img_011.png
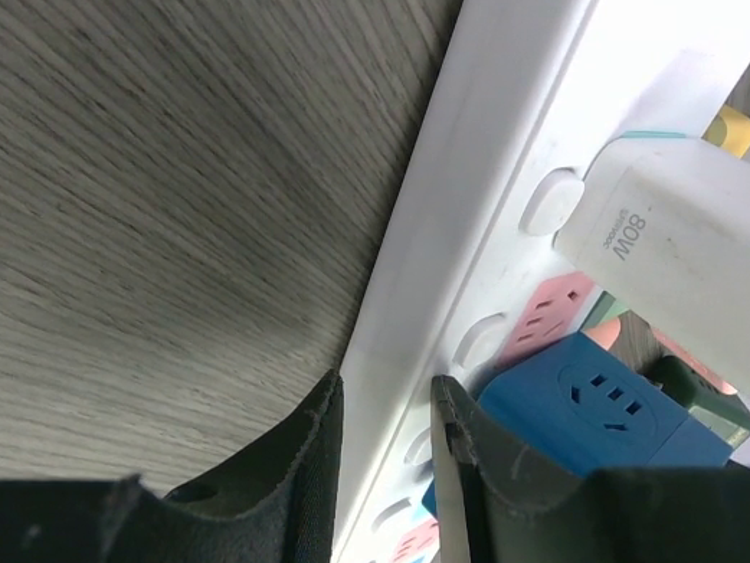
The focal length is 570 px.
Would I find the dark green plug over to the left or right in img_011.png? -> right
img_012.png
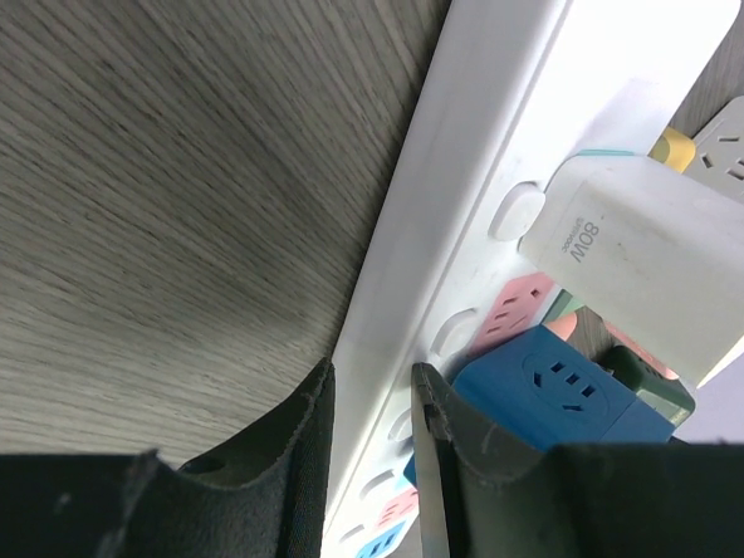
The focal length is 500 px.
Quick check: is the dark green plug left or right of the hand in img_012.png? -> right
